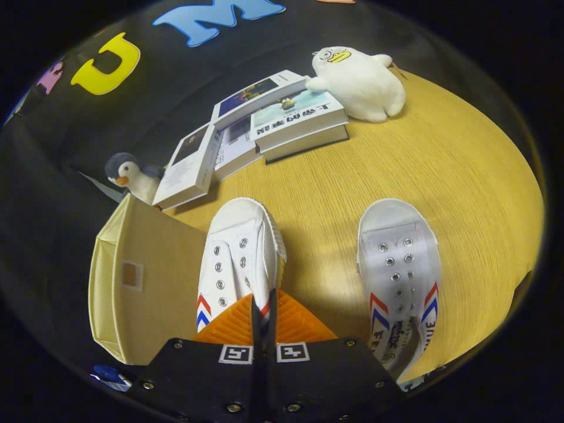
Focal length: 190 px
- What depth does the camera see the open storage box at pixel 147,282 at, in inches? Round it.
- About 7 inches from the camera.
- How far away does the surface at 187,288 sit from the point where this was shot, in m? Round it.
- Estimated at 0.23 metres.
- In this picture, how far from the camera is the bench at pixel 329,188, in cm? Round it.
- The camera is 29 centimetres from the bench at pixel 329,188.
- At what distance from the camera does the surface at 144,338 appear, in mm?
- That's 121 millimetres.
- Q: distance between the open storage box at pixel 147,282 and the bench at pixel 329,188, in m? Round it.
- It's about 0.29 metres.
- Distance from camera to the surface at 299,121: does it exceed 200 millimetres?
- Yep.
